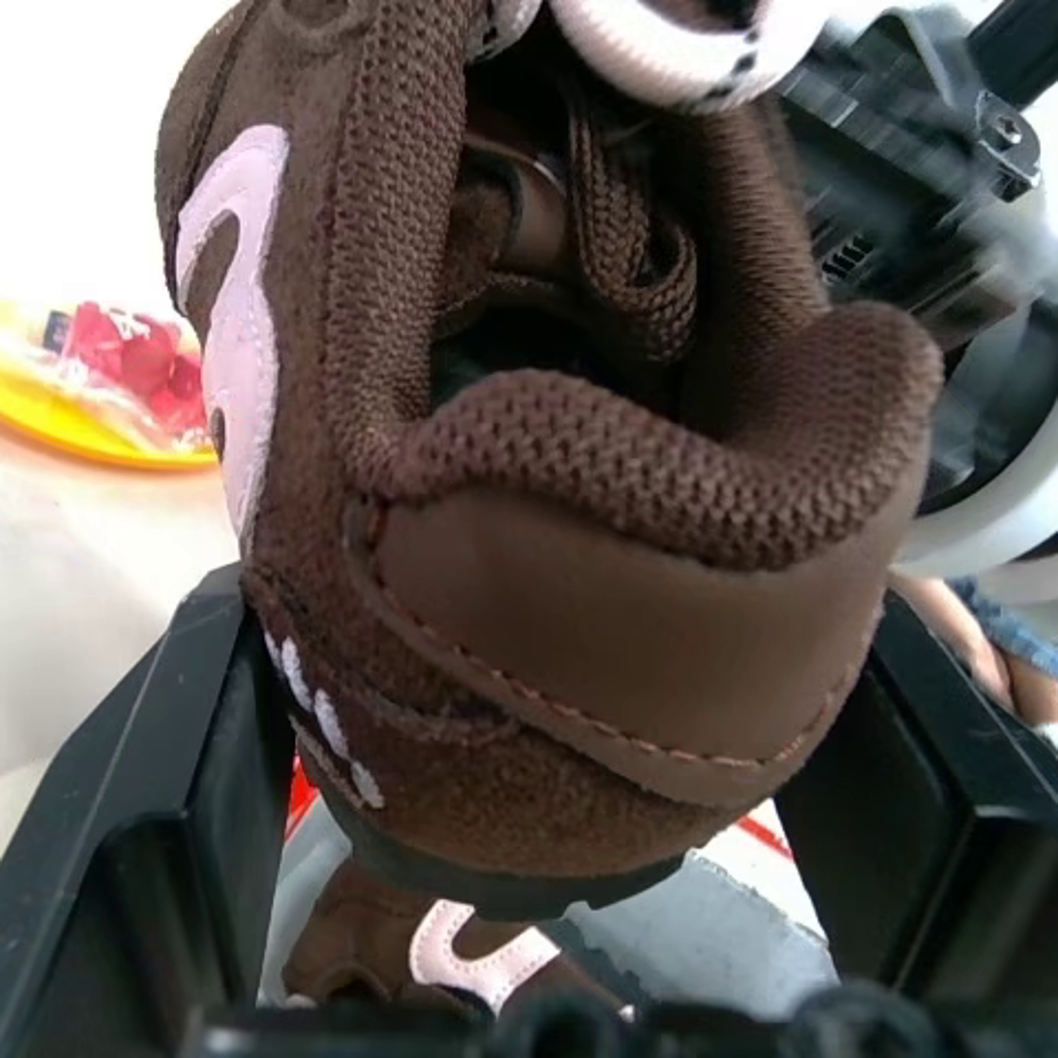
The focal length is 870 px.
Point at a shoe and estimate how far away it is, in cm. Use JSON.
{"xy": [574, 474], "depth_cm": 5.3}
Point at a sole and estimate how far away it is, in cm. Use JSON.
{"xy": [505, 898], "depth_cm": 7.5}
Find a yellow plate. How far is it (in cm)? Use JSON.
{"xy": [40, 413], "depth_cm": 45.2}
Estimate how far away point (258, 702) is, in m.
0.077
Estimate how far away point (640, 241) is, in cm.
7.3
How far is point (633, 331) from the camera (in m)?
0.075
